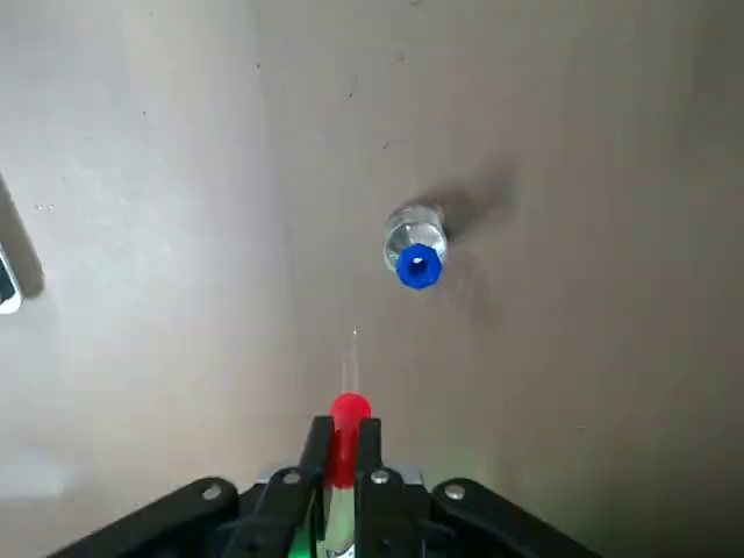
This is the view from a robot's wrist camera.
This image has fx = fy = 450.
Which way and how far, horizontally and vertically, to line the fingers up with the red-topped dropper @ (350, 407) (millimeters)? Answer: 0 mm to the right, then 7 mm up.
In the direction the fingers point, how far is the red-topped dropper @ (350, 407) ahead of the jaws (millimeters)? Answer: About 10 mm.
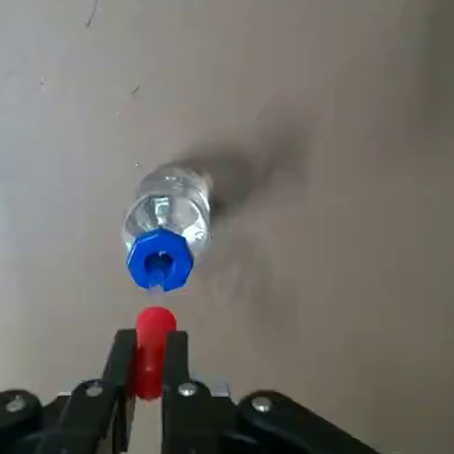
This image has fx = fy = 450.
Which way and how far, horizontally and vertically, to line the fingers up with the red-topped dropper @ (155, 321) (millimeters)? Answer: 0 mm to the right, then 9 mm up.
In the direction the fingers point, how far is the red-topped dropper @ (155, 321) ahead of the jaws (millimeters)? Answer: About 7 mm.
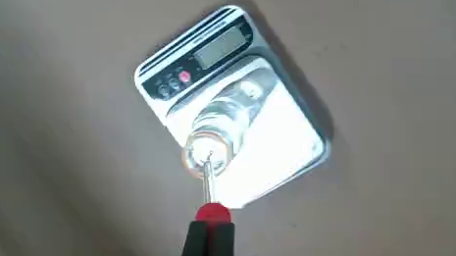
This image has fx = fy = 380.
In the direction the fingers point, how far is the balance @ (217, 85) ahead of the jaws (millimeters)? Answer: About 268 mm.
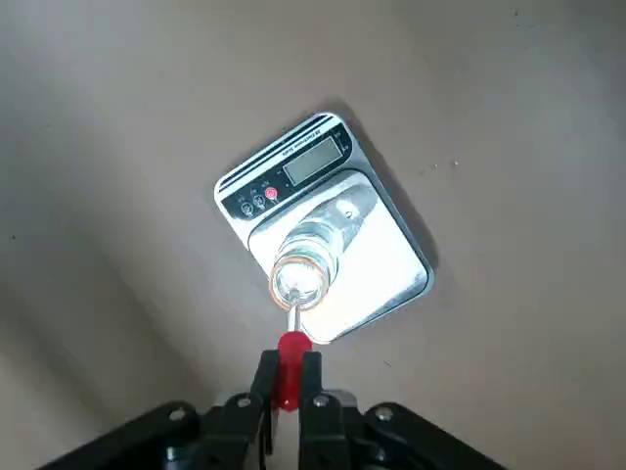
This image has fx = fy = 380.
In the direction the fingers point, how far is the balance @ (316, 171) ahead of the jaws (millimeters)? Answer: About 217 mm.
